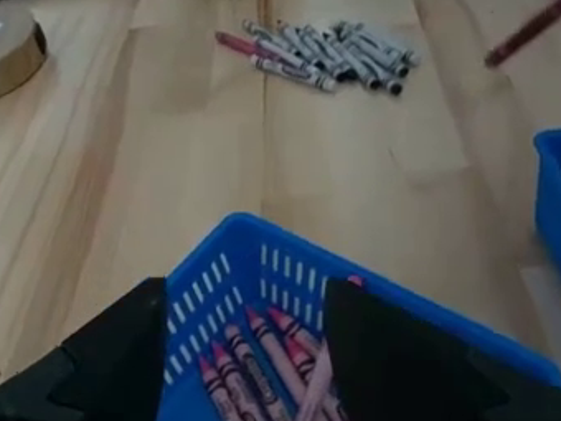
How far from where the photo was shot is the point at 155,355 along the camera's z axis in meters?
0.086

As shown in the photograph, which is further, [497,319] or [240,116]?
[240,116]

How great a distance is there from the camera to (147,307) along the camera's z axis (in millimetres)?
86

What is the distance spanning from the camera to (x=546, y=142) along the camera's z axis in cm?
29.3

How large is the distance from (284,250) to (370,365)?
170 millimetres

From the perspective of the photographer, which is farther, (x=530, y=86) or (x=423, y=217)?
(x=530, y=86)

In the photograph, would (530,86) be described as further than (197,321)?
Yes

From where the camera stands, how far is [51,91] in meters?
0.464

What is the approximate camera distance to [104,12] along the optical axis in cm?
56.4

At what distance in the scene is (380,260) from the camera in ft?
1.033

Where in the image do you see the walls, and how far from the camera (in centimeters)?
(195, 299), 25.5 centimeters

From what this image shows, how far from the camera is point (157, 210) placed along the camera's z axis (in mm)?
352

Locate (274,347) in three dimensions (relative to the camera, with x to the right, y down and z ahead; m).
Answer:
(-0.004, 0.068, 0.266)

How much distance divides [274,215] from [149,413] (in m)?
0.261

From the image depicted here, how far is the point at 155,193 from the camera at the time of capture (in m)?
0.362

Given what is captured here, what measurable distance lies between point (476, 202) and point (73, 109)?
1.054 feet

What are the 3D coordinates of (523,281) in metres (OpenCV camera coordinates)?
(0.126, 0.037, 0.300)

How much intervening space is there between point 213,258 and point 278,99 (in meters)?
0.205
